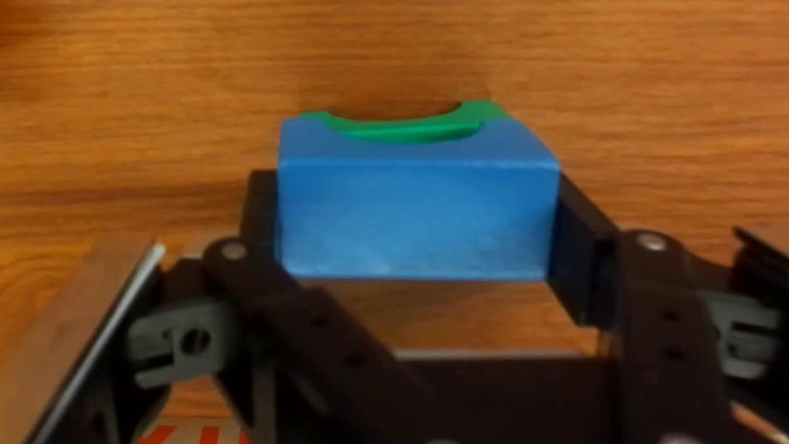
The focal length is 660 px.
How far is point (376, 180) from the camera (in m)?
0.147
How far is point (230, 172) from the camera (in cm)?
22.8
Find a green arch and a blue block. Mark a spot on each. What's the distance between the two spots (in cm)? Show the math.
Green arch: at (481, 112), depth: about 18.9 cm
Blue block: at (414, 217), depth: about 15.0 cm
Difference across the image: about 3.6 cm
Depth difference = 18.9 - 15.0 = 3.9 cm
Total distance = sqrt(difference across the image^2 + depth difference^2) = sqrt(3.6^2 + 3.9^2) = 5.3 cm
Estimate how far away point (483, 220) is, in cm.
15.0
